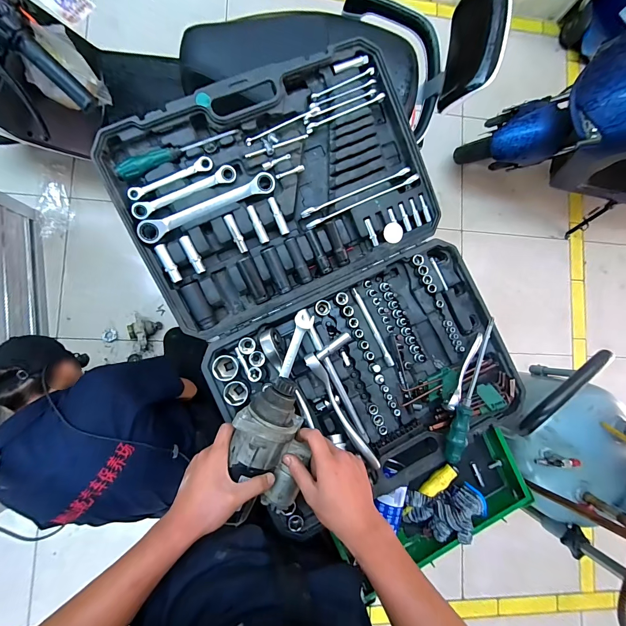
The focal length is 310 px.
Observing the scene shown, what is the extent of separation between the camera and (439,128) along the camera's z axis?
60.19 inches

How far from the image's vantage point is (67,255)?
1320 millimetres

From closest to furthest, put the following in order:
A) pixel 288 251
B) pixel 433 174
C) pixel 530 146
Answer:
pixel 288 251, pixel 530 146, pixel 433 174

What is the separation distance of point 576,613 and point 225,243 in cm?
223.8

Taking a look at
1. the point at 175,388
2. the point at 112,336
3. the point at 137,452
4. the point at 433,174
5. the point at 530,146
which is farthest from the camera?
the point at 433,174

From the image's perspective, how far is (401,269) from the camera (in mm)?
569

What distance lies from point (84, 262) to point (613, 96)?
199.2 centimetres

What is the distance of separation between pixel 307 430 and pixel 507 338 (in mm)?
1480

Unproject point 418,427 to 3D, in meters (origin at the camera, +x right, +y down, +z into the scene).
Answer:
(0.181, 0.196, 0.530)

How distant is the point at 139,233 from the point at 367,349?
415 millimetres

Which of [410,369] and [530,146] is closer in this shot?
[410,369]

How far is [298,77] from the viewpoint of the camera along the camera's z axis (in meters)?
0.513

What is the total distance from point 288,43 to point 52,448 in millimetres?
1140

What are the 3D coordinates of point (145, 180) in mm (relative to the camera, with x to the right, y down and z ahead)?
(-262, -208, 484)

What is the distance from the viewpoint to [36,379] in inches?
29.95

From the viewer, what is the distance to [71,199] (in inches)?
51.76

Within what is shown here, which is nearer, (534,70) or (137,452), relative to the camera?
(137,452)

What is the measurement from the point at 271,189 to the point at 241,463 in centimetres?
42.1

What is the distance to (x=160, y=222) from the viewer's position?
489 mm

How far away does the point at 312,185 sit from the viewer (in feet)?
1.788

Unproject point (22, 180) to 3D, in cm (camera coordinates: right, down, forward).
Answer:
(-126.9, -57.9, 135.1)

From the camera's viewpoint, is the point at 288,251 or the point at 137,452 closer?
the point at 288,251

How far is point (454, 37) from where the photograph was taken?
68.7 cm
